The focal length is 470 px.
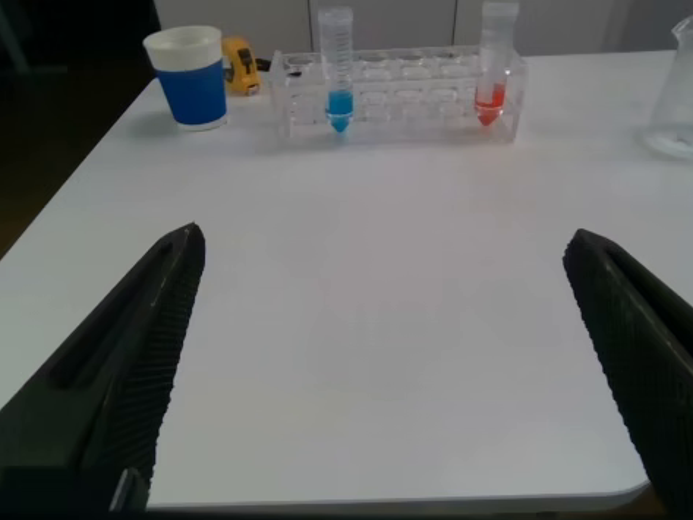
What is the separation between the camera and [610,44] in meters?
1.07

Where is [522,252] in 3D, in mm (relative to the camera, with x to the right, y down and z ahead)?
(127, -5, 344)

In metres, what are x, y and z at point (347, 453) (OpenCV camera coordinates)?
(0.001, 0.096, 0.235)

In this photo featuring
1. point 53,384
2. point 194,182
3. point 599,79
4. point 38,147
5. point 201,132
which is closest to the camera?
point 53,384

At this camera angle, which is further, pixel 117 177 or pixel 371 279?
pixel 117 177

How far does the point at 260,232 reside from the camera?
375 mm

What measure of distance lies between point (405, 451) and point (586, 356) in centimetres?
12.2

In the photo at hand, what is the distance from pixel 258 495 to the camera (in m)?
0.22

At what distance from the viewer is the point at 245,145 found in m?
0.48

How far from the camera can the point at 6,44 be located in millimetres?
2807

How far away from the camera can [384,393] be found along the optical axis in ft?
0.85

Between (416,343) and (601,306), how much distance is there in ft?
0.62

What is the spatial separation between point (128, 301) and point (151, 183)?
1.253 feet

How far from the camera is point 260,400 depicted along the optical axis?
0.26m

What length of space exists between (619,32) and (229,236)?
43.10 inches

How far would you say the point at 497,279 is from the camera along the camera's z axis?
325mm

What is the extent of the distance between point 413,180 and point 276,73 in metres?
0.17

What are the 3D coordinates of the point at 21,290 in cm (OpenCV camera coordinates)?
(-23.4, 2.2, 33.5)

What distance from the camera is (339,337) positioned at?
0.956 ft

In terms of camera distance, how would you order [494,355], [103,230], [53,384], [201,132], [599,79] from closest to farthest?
[53,384], [494,355], [103,230], [201,132], [599,79]

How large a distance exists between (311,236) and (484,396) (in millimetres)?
176

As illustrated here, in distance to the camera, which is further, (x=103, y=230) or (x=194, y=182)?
(x=194, y=182)

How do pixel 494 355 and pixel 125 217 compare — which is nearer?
pixel 494 355
